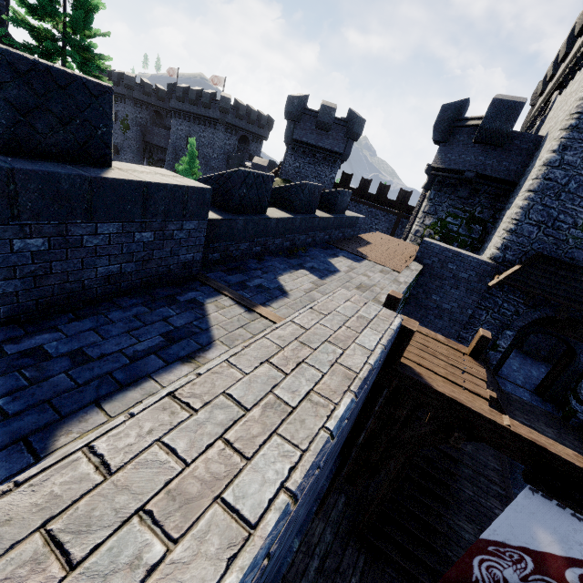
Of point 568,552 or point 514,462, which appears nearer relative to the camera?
point 568,552

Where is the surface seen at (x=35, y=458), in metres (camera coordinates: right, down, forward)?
(-1.90, 1.24, 2.16)

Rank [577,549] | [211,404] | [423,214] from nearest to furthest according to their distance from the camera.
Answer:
[211,404]
[577,549]
[423,214]

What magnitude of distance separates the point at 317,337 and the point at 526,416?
12684 mm

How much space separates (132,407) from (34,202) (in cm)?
232

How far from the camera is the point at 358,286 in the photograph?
778 cm

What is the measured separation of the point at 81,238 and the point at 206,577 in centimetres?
373

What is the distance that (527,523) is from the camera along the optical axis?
3312 mm

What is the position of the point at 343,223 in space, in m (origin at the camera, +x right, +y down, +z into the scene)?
(2.20, -2.85, 12.25)

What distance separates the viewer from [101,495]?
46.5 inches

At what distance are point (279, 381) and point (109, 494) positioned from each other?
1.11 metres

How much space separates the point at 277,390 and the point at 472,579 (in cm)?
435

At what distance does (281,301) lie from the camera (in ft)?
18.5

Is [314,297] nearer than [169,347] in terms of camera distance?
No

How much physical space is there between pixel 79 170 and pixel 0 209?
0.89m

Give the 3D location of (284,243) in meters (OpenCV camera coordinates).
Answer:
(-0.20, -1.41, 8.62)

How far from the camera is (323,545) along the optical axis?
7.45m

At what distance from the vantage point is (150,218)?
4191mm

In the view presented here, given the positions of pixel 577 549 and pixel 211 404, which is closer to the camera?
pixel 211 404

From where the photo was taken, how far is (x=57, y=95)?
10.8ft

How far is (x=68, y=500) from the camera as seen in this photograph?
1.14m

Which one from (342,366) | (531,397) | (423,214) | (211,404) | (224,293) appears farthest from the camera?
(423,214)

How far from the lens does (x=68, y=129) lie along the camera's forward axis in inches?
137
